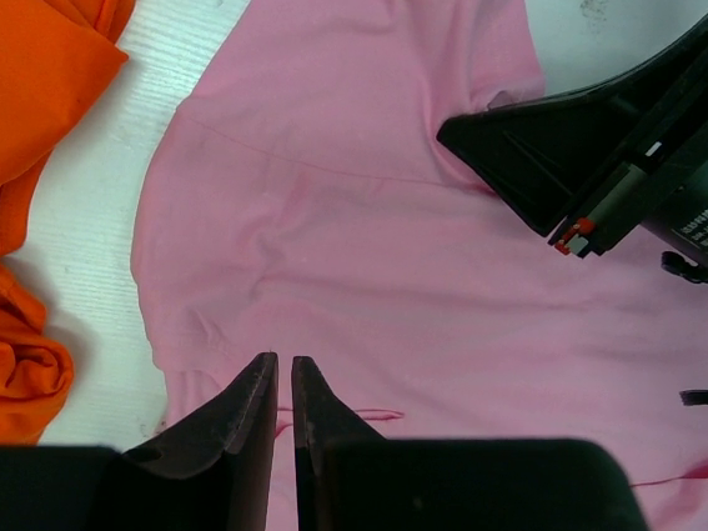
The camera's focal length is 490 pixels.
Question: Compared to the pink cloth near 310,225, which way vertically is the orange cloth near 6,74 in the image, down or up?
Answer: Up.

Question: To avoid the orange cloth near 6,74, does the gripper go right or left?
Answer: Right.

Question: To reach the pink cloth near 310,225, does the orange cloth near 6,74 need to go left or right, judging by the image?
Answer: Right.

Question: If the gripper moves 8 cm forward, will its fingertips overshoot the pink cloth near 310,225?
Answer: No.

